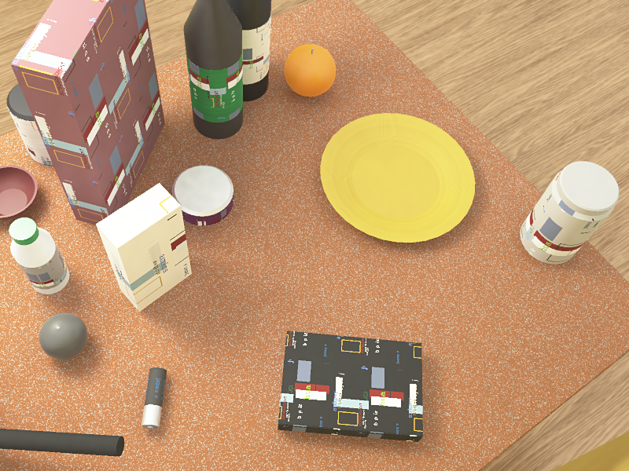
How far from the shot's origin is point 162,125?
1042 mm

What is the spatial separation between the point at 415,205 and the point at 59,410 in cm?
55.3

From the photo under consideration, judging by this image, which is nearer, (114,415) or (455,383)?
(114,415)

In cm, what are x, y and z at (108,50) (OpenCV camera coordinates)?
(-23.3, -21.0, 78.1)

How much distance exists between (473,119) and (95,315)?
142.2 centimetres

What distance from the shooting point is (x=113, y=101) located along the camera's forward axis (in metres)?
0.83

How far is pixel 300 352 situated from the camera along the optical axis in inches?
33.92

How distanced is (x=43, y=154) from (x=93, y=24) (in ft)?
1.00

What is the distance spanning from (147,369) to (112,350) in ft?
0.17

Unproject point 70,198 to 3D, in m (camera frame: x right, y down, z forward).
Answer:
(-0.321, -0.048, 0.909)

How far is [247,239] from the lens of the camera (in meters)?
0.97

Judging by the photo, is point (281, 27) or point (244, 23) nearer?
point (244, 23)

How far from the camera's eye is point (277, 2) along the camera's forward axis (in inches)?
86.09

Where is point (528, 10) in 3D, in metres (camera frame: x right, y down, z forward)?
(0.704, -0.740, 2.267)

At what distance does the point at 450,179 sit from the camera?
1.03 meters

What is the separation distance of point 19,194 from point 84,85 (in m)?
0.30

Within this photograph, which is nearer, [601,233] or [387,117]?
[387,117]

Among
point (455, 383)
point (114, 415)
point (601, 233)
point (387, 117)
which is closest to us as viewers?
point (114, 415)

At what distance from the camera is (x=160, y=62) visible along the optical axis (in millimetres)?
2024

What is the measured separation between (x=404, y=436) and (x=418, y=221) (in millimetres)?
313

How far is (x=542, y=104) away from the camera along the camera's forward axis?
2.07 m

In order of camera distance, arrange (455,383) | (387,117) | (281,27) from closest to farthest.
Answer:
(455,383) < (387,117) < (281,27)

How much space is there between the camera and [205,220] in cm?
95.2
